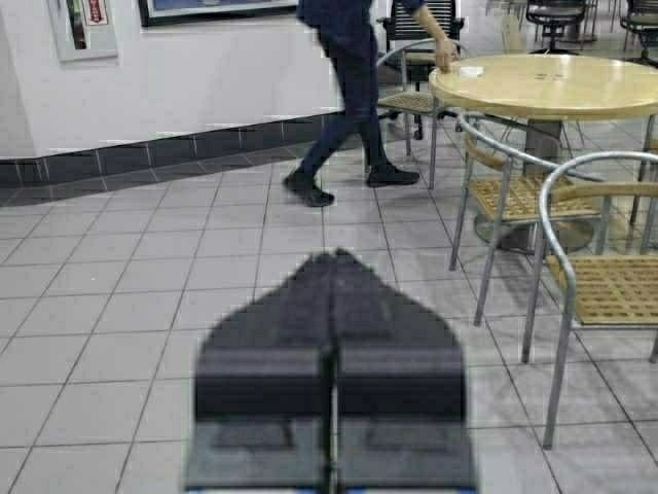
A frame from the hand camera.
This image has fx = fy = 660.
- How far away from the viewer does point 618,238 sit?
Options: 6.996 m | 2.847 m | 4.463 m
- 2.847 m
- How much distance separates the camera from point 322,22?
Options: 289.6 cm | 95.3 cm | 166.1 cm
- 289.6 cm
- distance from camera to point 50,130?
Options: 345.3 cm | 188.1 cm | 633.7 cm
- 345.3 cm
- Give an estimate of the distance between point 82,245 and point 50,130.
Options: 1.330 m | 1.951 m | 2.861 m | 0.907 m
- 0.907 m
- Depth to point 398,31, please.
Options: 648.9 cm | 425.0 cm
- 425.0 cm
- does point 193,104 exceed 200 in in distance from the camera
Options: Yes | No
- No
